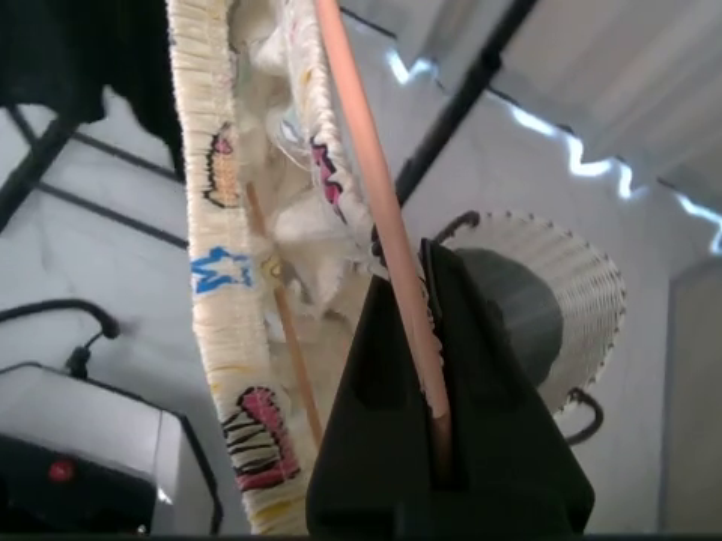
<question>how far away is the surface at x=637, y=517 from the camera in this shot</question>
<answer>44.7 in.</answer>
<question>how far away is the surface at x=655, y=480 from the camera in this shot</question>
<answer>46.3 in.</answer>
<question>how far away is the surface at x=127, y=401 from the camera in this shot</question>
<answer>29.9 in.</answer>
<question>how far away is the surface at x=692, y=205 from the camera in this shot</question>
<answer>60.0 in.</answer>
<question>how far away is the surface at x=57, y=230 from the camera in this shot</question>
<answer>41.7 in.</answer>
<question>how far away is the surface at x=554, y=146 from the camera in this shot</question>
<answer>58.2 in.</answer>
